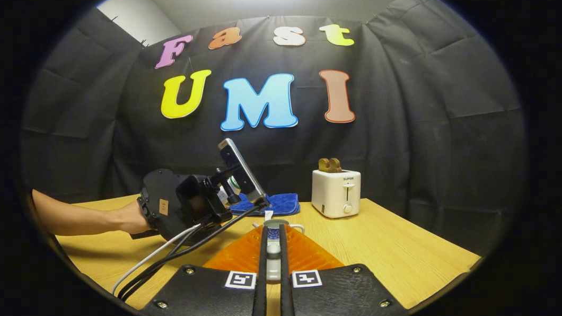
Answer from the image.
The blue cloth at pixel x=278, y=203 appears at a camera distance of 61.9 cm.
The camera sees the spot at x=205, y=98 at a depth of 76.6 cm.
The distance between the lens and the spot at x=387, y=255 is 23.2 cm.
